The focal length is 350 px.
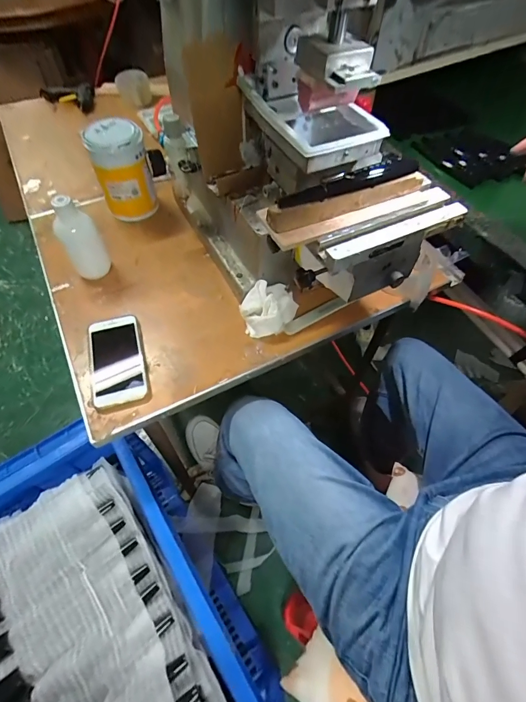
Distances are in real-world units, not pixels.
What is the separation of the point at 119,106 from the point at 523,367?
1.157 metres

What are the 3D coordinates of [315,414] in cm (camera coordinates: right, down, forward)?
(17.2, 20.7, 116.4)

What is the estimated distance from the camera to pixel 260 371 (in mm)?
556

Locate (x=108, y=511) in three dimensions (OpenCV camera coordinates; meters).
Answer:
(-0.218, 0.226, 0.500)

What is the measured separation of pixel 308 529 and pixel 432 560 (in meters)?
0.143

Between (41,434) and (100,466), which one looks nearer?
(100,466)

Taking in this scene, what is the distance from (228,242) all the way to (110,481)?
1.431ft

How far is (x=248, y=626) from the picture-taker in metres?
0.903

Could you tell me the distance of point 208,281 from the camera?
0.663 metres

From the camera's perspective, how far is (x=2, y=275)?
154.4cm

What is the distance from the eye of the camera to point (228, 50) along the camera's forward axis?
0.472 metres

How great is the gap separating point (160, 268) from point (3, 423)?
96.6 cm

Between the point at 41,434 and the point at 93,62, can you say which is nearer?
the point at 41,434

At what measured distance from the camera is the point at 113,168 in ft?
2.053

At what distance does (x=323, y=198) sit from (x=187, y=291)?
32.7 cm

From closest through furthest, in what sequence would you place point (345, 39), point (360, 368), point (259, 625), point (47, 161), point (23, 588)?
point (345, 39)
point (23, 588)
point (47, 161)
point (259, 625)
point (360, 368)

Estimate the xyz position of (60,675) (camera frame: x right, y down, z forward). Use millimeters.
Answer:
(-231, 369, 403)

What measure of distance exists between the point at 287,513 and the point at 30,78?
75.06 inches

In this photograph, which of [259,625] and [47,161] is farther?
[259,625]

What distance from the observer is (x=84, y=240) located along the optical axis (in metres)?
0.581

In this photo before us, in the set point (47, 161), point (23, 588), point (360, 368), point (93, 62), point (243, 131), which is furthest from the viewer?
point (93, 62)

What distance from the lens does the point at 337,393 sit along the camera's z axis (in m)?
1.149

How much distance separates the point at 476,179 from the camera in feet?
2.287
